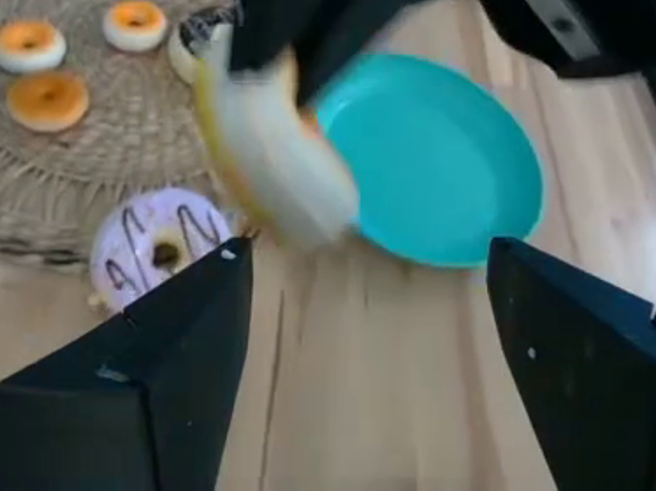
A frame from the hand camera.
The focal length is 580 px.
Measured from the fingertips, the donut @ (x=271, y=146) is 33 mm away.
